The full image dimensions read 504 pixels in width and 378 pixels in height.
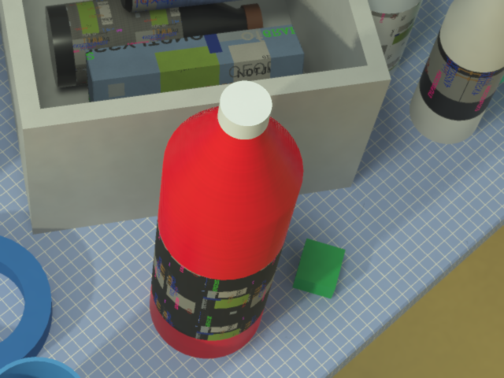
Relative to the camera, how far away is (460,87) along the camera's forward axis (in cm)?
106.2

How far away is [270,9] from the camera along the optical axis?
1.180 metres

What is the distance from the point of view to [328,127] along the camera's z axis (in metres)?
1.009

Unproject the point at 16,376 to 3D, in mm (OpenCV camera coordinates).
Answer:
(-162, 129, 934)

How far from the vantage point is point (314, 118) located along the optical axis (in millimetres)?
991

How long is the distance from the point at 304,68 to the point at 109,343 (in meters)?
0.294

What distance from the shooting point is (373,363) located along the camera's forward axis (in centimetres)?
190.9

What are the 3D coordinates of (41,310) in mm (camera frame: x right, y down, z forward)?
(-157, 91, 1012)

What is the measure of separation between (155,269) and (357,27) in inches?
8.93

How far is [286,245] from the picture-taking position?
1.084 m

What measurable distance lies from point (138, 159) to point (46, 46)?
0.660 ft

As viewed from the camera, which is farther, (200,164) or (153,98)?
(153,98)

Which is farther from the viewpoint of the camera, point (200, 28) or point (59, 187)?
point (200, 28)

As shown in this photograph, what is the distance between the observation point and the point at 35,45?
3.737 feet

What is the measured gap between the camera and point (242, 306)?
950 mm

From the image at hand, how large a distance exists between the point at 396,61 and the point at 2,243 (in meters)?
0.362

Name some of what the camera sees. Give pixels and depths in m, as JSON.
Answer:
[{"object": "block", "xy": [319, 268], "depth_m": 1.055}]

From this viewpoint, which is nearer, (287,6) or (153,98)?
(153,98)
